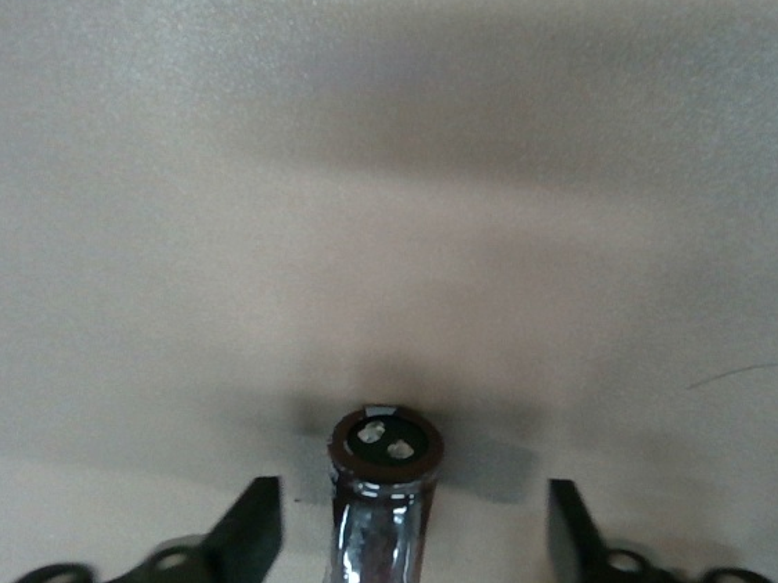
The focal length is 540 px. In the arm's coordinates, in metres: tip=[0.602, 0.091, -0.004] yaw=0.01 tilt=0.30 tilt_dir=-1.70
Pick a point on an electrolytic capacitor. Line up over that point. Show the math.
Electrolytic capacitor: pixel (385, 450)
Going straight down, the gripper lands at: (413, 514)
Offset right in the image ~ -0.004 m
Offset up in the image ~ 0.036 m
Image right, in the arm's axes = (cos(yaw), sin(yaw)) = (cos(0.01), sin(0.01)) = (1.000, 0.010)
Image up, in the arm's axes = (-sin(yaw), cos(yaw)) = (-0.010, 1.000)
Move = offset right * image right + offset up * image up = -0.004 * (1.000, 0.010) + 0.036 * (-0.010, 1.000) = (-0.004, 0.036) m
New position = tip + move = (0.602, 0.091) + (-0.004, 0.036) = (0.598, 0.127) m
Length of the move = sqrt((-0.004)**2 + 0.036**2) = 0.036 m
Lined up before moving (within 0.02 m)? 0.036 >= 0.02, so no
